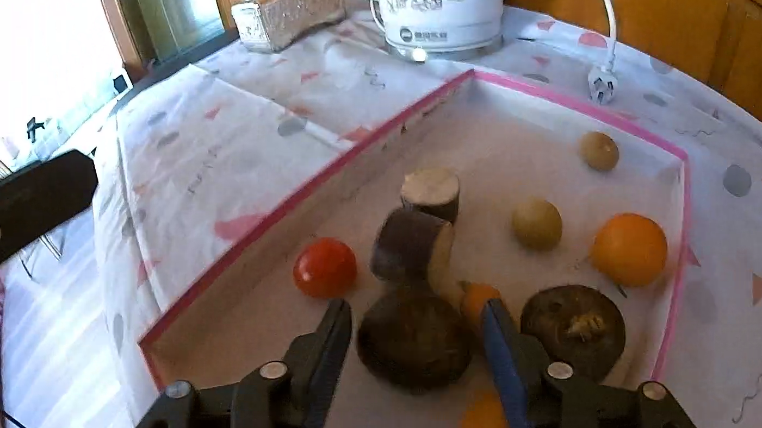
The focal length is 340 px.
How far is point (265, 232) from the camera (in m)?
0.160
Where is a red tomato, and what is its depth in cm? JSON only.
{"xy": [325, 267], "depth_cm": 14.8}
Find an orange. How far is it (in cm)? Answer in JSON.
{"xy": [631, 249], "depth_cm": 13.0}
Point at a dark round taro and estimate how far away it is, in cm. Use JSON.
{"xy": [415, 343], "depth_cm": 10.8}
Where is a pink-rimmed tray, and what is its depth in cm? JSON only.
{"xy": [292, 199], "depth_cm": 16.9}
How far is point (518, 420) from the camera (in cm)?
6.7
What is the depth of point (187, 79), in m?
0.445
